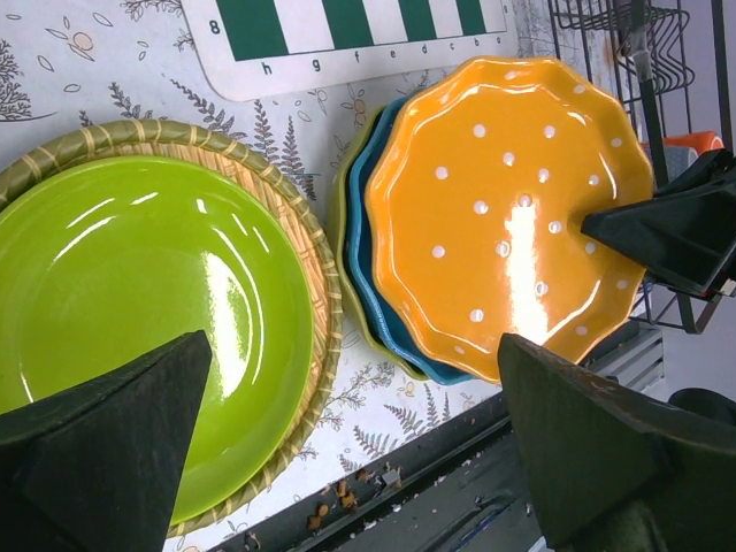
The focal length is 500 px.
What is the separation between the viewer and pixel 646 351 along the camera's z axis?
0.718 meters

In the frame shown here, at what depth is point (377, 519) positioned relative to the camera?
32.6cm

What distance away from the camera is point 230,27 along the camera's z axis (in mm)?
254

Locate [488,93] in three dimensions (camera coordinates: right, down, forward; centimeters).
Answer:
(7.3, -11.1, 30.3)

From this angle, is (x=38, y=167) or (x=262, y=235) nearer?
(x=38, y=167)

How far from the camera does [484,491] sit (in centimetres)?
41.1

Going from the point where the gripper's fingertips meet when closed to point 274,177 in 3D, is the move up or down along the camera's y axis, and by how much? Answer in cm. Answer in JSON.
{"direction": "up", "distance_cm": 6.9}

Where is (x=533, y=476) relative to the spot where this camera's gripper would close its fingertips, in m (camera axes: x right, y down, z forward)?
(0.045, 0.028, -0.029)

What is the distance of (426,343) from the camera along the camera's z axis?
0.281 metres

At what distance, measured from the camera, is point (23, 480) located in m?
0.066

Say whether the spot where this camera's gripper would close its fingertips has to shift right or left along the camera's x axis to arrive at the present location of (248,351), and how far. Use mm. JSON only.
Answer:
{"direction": "left", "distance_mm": 53}

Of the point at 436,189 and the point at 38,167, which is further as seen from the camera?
the point at 436,189

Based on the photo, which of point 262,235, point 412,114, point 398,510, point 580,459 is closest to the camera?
point 580,459

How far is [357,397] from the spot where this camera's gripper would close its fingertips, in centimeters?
17.4

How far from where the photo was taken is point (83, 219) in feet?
0.594

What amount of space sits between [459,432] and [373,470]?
0.093 metres

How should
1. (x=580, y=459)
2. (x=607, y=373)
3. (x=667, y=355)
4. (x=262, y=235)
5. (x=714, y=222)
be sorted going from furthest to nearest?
(x=667, y=355) → (x=607, y=373) → (x=714, y=222) → (x=262, y=235) → (x=580, y=459)

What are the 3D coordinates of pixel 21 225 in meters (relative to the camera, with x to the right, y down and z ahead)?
(-0.117, -0.017, 0.163)

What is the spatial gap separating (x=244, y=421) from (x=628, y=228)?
10.00 inches

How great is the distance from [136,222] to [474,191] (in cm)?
19.2

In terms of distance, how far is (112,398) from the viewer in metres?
0.091

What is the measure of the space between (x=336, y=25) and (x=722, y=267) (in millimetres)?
279

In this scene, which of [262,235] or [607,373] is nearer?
[262,235]

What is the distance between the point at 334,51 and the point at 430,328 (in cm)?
17.9

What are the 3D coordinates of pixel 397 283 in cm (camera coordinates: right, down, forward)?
(1.6, 0.4, 28.1)

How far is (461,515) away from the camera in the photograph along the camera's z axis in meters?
0.389

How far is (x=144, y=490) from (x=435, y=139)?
0.795 ft
